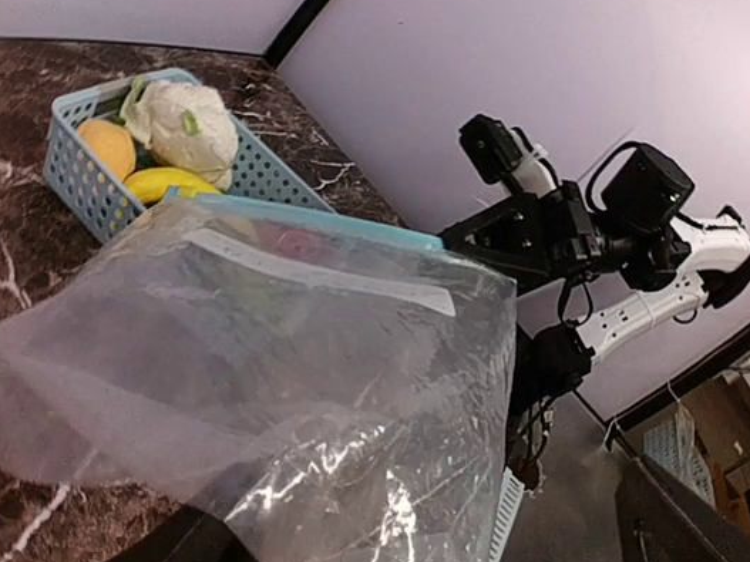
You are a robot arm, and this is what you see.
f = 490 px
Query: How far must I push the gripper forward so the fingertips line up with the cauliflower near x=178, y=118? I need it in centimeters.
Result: 32.4 cm
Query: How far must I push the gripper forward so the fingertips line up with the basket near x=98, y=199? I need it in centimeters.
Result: 26.5 cm
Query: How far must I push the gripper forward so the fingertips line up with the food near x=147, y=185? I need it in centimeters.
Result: 30.5 cm
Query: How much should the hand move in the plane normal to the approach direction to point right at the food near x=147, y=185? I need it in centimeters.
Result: Left by 25.7 cm / down by 3.2 cm
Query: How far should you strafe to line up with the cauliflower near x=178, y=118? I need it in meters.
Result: Left by 0.224 m
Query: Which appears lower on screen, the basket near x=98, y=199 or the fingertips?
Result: The fingertips
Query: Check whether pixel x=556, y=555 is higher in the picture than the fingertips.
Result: No
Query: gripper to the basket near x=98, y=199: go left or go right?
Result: Left
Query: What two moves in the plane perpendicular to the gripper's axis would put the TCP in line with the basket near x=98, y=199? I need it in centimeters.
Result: Left by 28.5 cm / down by 3.0 cm
